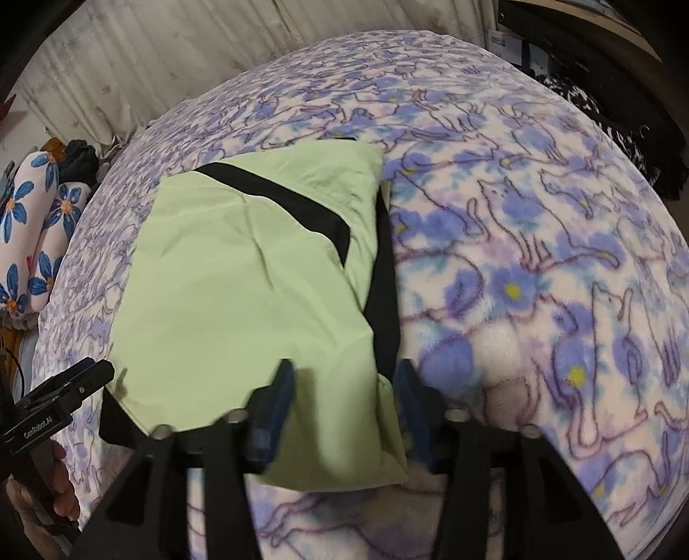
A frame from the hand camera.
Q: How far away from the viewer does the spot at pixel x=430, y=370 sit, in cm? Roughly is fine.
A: 15 cm from the camera.
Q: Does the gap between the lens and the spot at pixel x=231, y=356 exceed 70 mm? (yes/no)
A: yes
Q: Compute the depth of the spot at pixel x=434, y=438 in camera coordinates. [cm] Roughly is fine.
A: About 7 cm.
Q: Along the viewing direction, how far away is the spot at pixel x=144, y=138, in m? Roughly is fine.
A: Depth: 0.70 m.
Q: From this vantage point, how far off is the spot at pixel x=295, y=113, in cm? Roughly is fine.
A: The spot at pixel x=295, y=113 sits about 36 cm away.
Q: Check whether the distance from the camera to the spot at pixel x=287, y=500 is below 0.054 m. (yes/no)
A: no
